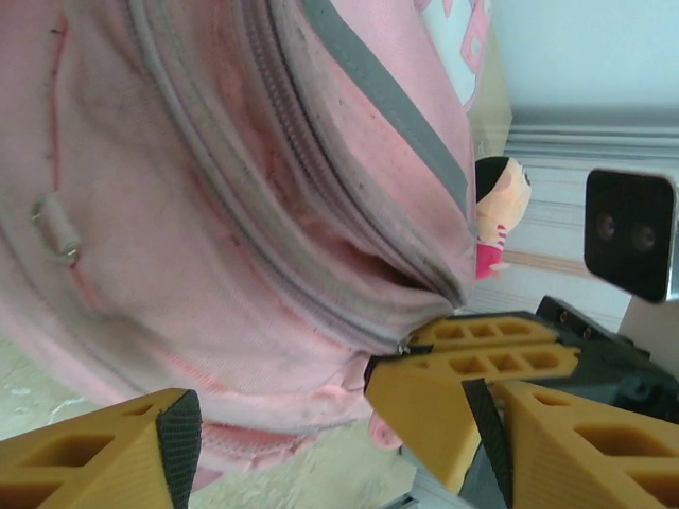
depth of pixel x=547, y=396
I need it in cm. 8.1 centimetres
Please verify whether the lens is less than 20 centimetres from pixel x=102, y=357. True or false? True
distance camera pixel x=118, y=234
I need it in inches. 4.7 inches
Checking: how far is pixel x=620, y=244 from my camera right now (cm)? 14.3 centimetres
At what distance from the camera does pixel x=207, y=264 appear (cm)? 12.1 centimetres
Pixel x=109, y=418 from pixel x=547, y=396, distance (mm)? 84 millimetres
